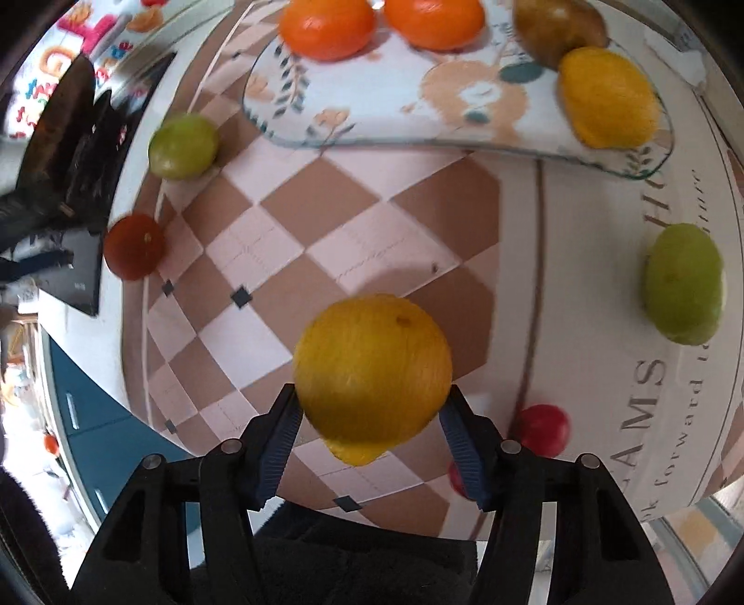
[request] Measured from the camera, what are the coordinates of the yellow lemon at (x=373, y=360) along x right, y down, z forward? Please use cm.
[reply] (0.1, 1.3, 8.1)
